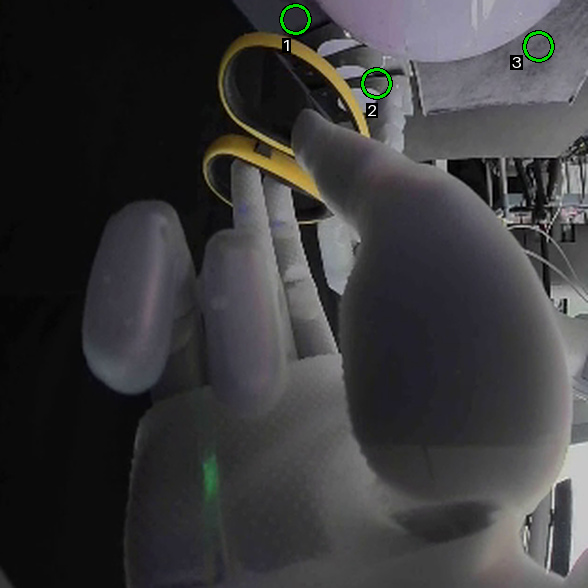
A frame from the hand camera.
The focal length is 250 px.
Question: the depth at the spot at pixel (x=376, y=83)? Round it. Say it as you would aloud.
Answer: thirty-one centimetres

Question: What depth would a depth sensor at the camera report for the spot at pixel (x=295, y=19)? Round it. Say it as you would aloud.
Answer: twenty-three centimetres

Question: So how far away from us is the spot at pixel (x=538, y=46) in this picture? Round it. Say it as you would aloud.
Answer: fifteen centimetres

